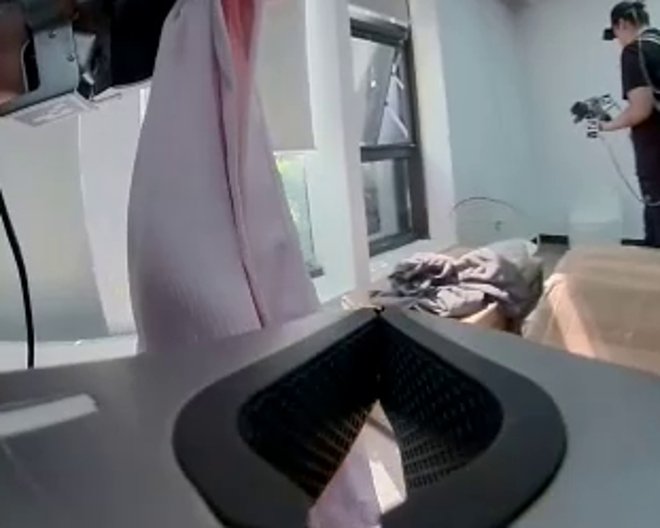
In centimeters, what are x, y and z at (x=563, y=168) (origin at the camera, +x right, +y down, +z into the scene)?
(216.7, -77.0, 241.8)

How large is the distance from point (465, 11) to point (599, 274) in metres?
2.133

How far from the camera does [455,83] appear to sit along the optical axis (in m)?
1.759

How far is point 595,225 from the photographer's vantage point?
198.1cm

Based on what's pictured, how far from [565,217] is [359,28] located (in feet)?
8.357

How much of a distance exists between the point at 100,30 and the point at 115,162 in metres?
0.931

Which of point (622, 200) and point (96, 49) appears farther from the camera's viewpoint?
point (622, 200)

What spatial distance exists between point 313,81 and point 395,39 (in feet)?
2.824

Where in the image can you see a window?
[391, 132]

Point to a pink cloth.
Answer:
[209,194]

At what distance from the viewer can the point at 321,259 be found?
1774 mm

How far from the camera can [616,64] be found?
1668mm

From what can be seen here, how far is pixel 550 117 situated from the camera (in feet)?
7.627

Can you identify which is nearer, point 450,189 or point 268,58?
point 268,58

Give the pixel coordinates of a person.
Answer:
(648,132)

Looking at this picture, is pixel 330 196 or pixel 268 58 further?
pixel 330 196

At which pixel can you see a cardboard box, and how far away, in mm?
[648,312], 605 mm

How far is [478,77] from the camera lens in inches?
74.95

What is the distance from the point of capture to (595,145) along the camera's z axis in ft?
6.910

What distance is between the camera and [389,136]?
2028 millimetres

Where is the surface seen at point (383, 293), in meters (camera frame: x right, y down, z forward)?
(0.188, 0.111, 1.186)
